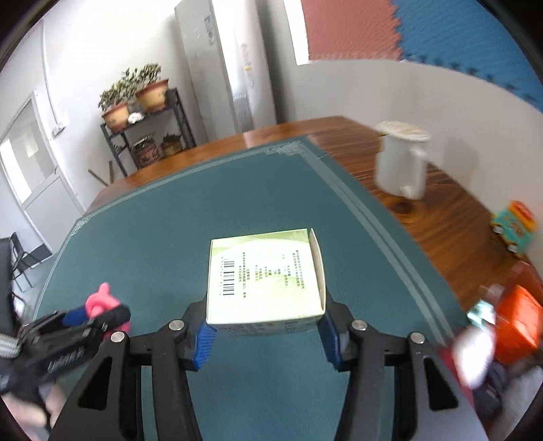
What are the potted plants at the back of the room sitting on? The potted plants are sitting on a dark shelf stand.
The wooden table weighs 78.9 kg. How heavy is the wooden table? The wooden table weighs 78.9 kg.
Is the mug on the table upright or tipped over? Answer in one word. Upright
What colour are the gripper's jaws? The gripper's jaws are black.
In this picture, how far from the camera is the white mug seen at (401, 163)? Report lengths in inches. Around 9.2 inches
